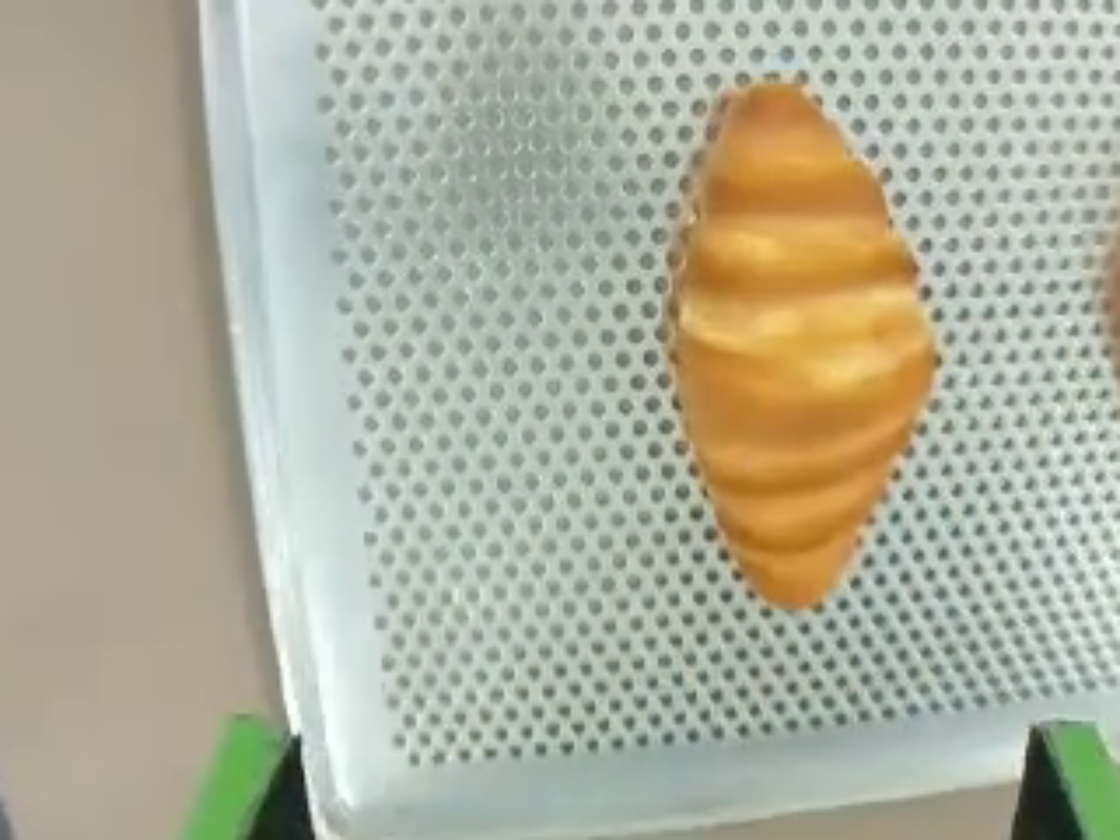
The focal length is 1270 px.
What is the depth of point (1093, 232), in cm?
36.4
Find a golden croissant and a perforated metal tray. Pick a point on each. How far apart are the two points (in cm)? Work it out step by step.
Golden croissant: at (806, 344), depth ≈ 31.4 cm
Perforated metal tray: at (477, 15), depth ≈ 32.5 cm
Offset in the image plane ≈ 12.3 cm
Depth offset = 32.5 - 31.4 = 1.1 cm
Total distance = √(offset in the image plane² + depth offset²) = √(12.3² + 1.1²) = 12.3 cm
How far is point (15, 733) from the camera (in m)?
0.371
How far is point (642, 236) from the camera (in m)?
0.348
